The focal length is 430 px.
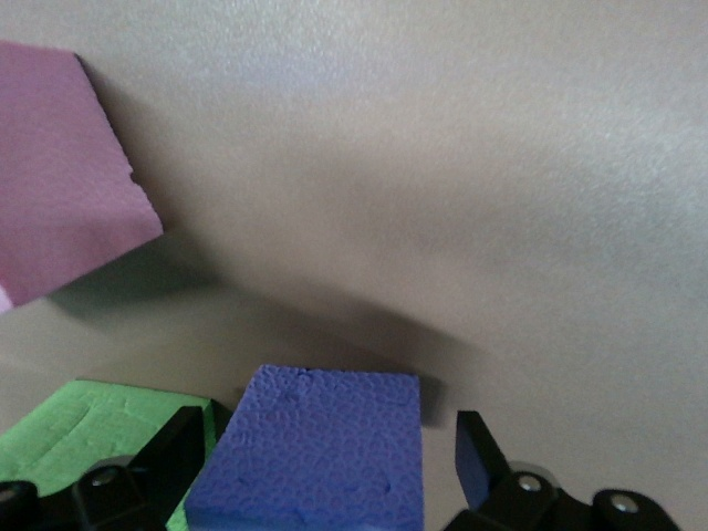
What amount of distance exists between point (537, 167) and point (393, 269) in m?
0.054

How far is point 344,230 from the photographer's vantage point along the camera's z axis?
0.139 meters

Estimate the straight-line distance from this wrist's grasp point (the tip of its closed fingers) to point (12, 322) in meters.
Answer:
0.131

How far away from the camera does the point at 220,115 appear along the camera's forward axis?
0.427 ft

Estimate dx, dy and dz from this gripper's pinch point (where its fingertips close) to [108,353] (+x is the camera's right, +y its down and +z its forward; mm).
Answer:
(-87, -30, 2)

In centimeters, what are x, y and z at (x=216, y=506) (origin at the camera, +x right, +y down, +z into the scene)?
(-3.5, 5.8, 10.4)

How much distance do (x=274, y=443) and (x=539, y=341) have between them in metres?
0.093

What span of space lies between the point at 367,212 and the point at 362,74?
0.040 metres

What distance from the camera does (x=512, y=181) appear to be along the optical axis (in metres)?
0.128

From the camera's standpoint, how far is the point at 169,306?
15.6 cm

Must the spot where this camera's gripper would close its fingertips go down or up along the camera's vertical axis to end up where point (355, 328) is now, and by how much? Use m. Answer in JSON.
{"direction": "up", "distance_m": 0.042}

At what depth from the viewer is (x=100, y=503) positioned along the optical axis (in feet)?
0.307

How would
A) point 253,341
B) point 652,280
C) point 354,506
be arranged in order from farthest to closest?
point 253,341, point 652,280, point 354,506

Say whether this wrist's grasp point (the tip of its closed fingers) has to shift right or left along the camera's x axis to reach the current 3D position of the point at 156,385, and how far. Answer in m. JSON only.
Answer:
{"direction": "left", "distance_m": 0.070}

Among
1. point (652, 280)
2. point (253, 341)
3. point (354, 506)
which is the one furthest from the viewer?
point (253, 341)

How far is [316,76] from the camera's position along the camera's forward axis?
0.123 meters

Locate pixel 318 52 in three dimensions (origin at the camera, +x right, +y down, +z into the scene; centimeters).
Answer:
(-1.1, -6.2, 12.1)

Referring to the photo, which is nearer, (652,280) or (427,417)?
(652,280)

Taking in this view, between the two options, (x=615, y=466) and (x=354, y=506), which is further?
(x=615, y=466)

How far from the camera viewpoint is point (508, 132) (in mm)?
124

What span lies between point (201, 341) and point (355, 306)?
2.37 inches

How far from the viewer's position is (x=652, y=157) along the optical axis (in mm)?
122

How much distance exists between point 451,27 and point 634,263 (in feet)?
0.296

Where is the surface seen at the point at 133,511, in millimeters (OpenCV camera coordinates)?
(-45, 49, 85)

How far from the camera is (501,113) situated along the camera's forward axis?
0.400 ft

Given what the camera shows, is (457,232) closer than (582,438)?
Yes

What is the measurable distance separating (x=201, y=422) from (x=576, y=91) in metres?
0.157
